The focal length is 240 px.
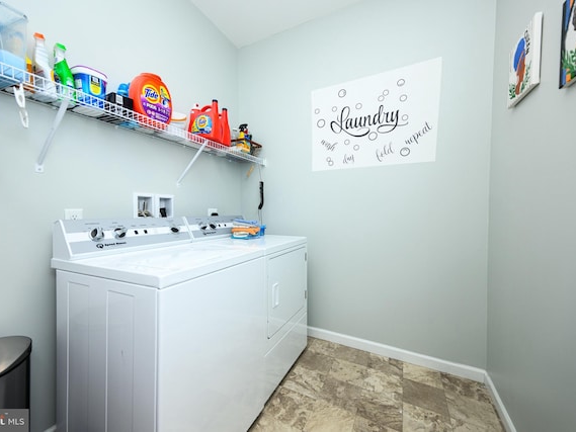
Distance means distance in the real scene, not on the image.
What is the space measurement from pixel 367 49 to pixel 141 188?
2048 millimetres

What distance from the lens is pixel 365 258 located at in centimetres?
201

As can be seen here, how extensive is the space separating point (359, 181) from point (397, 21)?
124 cm

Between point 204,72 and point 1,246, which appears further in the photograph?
point 204,72

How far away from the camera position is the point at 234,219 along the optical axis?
212 cm

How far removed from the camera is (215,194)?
7.10 ft

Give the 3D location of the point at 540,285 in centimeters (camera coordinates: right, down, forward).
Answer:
(108, 30, 105)

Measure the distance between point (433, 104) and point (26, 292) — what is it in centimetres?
264

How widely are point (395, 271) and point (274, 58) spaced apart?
2272 mm

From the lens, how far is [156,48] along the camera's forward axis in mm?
1641

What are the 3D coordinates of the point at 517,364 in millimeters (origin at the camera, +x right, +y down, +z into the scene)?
(1150, 748, 1217)

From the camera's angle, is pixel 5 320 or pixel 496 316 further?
pixel 496 316

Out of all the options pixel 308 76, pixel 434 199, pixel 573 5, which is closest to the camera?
pixel 573 5

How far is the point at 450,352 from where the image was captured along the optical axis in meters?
1.75

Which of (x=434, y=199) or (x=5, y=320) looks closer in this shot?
(x=5, y=320)

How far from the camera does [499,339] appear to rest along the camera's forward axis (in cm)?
144

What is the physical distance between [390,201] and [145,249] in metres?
1.75

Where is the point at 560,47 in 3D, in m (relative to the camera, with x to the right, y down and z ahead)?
(1.05, -0.66, 0.95)

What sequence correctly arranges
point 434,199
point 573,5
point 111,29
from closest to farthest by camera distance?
point 573,5
point 111,29
point 434,199

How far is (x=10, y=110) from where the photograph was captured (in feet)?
3.29

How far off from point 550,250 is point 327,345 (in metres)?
1.66

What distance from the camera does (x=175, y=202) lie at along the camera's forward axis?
5.80 feet

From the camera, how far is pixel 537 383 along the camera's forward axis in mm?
1043
